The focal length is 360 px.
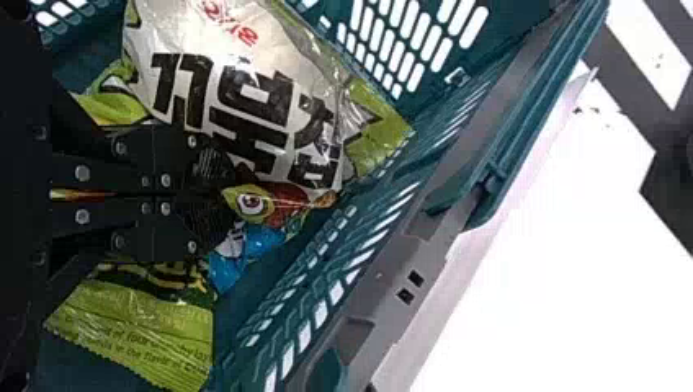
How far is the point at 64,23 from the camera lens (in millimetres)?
299

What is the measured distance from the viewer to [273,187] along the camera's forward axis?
22.7 cm

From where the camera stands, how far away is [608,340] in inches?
12.88

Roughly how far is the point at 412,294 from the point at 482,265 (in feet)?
0.622

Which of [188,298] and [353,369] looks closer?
[353,369]

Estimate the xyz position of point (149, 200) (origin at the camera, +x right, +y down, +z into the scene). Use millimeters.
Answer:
(-81, 2, 145)

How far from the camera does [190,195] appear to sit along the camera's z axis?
177 millimetres

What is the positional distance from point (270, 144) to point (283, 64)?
5.7 cm

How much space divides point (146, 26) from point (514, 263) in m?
0.333

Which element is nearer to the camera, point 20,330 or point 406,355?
point 20,330

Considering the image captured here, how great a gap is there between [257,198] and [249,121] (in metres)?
0.047

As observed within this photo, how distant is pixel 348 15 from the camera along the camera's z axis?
331 mm

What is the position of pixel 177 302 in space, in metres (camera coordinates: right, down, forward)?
(-0.106, 0.068, 0.220)

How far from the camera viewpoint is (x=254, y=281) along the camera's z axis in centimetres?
28.4

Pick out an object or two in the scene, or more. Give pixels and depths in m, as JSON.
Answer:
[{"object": "crumpled white-and-green snack bag", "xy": [268, 89], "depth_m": 0.220}, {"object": "green snack bag", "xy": [139, 327], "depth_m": 0.202}]

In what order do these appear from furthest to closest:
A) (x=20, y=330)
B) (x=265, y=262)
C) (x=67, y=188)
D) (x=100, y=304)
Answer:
1. (x=265, y=262)
2. (x=100, y=304)
3. (x=67, y=188)
4. (x=20, y=330)

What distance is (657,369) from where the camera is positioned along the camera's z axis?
0.340m

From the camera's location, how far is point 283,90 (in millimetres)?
224
